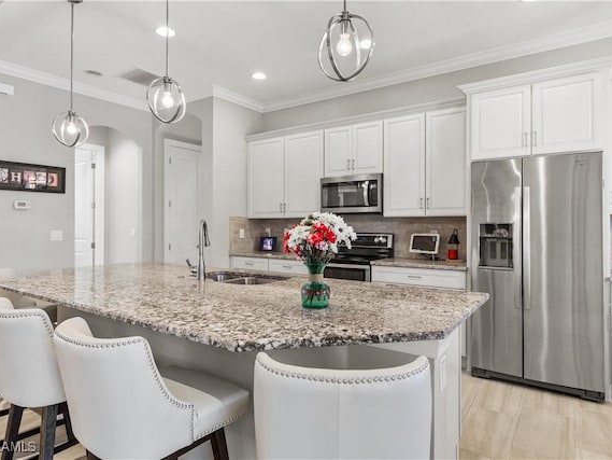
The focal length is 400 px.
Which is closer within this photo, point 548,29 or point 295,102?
point 548,29

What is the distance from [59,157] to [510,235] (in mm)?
4585

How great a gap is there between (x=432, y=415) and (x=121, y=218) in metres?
5.36

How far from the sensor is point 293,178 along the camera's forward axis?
185 inches

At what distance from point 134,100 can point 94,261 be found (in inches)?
97.4

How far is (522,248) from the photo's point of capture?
9.96 feet

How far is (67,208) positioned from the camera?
4.45m

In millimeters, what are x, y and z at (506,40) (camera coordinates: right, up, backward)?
(1741, 1647, -3443)

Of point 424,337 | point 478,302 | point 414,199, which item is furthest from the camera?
point 414,199

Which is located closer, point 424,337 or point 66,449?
point 424,337

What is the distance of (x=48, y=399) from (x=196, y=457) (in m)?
0.66

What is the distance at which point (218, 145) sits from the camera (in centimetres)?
469

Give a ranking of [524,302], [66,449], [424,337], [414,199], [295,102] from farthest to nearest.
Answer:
[295,102], [414,199], [524,302], [66,449], [424,337]

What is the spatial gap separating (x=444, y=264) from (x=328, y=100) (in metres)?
2.44

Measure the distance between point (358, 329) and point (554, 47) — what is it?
347 cm

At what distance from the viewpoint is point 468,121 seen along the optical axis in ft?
11.0

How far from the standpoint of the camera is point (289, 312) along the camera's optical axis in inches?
60.0

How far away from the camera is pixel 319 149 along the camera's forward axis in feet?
14.7

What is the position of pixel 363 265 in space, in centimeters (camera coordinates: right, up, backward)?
(55, -34, -384)

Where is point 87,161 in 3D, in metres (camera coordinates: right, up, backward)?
(-3.31, 1.04, -6.01)

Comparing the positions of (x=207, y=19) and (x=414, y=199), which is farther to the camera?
(x=414, y=199)

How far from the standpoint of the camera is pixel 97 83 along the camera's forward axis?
4.48 meters

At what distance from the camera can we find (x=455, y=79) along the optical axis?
3.92 m
